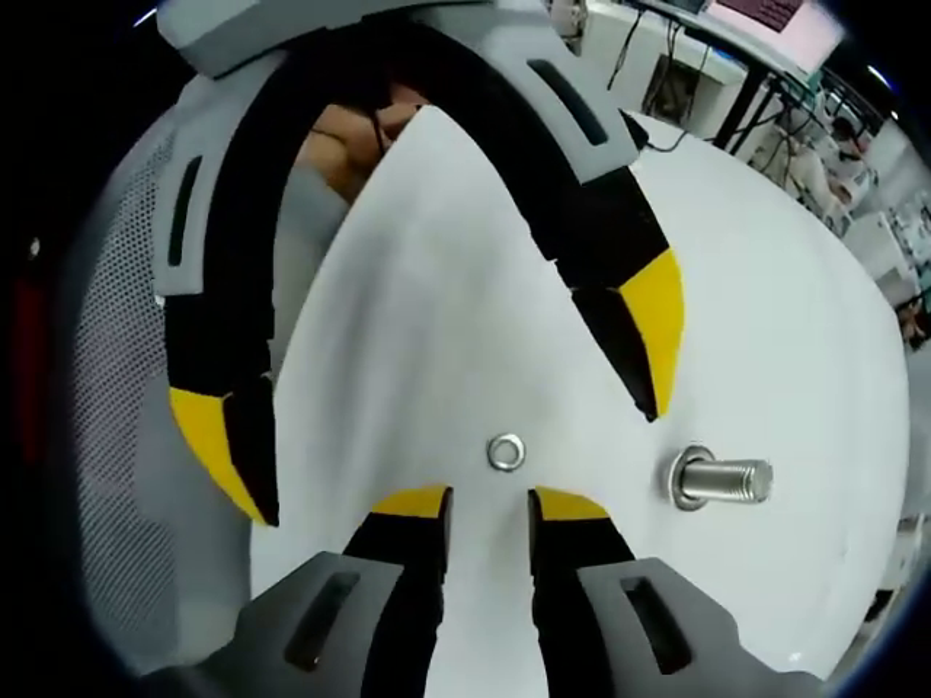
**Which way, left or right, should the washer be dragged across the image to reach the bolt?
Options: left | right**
right

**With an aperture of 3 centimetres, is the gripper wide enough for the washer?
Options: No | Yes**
Yes

